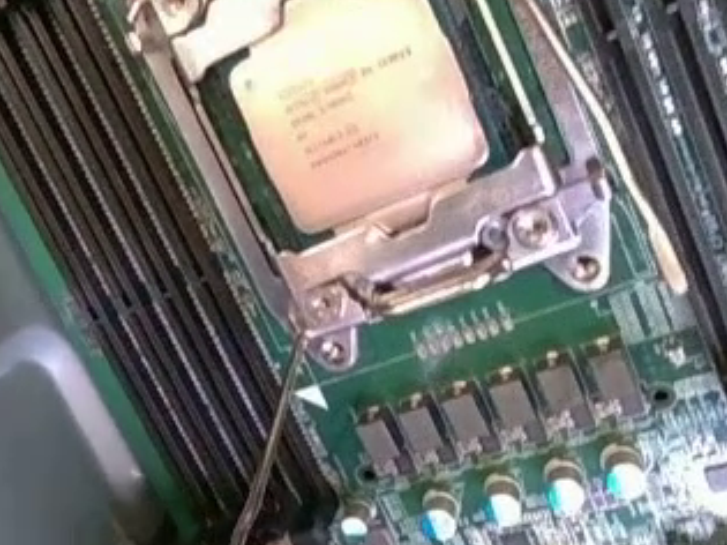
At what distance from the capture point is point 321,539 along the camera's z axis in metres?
0.207

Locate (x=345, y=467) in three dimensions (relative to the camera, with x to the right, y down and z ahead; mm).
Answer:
(-5, 47, 220)

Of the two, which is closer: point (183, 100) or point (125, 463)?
point (183, 100)

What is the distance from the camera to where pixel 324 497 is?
0.218m

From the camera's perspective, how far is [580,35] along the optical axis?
178mm

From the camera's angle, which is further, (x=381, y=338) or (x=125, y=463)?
(x=125, y=463)

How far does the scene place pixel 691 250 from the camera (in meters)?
0.187

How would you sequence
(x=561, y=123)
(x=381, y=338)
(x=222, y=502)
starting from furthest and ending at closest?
(x=222, y=502) → (x=381, y=338) → (x=561, y=123)

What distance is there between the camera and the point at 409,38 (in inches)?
6.98

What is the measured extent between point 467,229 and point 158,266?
0.231 ft

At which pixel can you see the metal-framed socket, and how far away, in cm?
(543,225), 18.6 cm

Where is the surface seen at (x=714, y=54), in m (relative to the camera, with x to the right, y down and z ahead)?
(0.061, -0.038, 0.175)

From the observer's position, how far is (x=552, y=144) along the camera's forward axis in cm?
18.5

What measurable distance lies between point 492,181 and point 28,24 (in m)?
0.105

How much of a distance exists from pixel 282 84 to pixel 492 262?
0.184ft

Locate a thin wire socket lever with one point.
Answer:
(275, 435)

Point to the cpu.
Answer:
(358, 116)

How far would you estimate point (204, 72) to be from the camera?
18.8 centimetres

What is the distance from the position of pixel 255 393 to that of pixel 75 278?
0.051 m

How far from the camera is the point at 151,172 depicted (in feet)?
0.659
